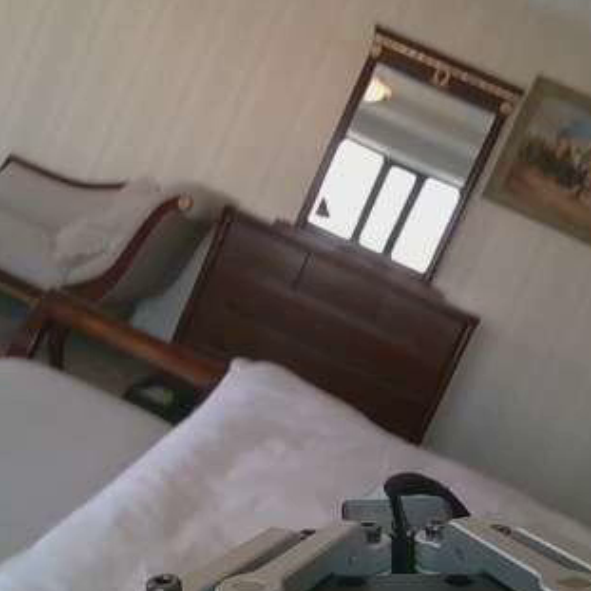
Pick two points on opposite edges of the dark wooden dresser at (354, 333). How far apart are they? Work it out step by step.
Actual size ≈ 110.6 cm
Opposite edges: (201, 268), (451, 375)
Size in pixels = √((451 − 201)² + (375 − 268)²) = 272 px
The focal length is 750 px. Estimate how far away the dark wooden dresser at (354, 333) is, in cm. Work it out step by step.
Depth = focal length × actual size ÷ size in pixels = 750 × 110.6 ÷ 272 = 305.0 cm
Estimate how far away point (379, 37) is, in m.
3.276
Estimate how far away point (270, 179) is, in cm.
344.7
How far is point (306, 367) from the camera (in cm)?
306.9
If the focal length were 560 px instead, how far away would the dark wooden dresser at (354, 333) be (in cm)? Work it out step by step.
Depth = focal length × actual size ÷ size in pixels = 560 × 110.6 ÷ 272 = 227.7 cm
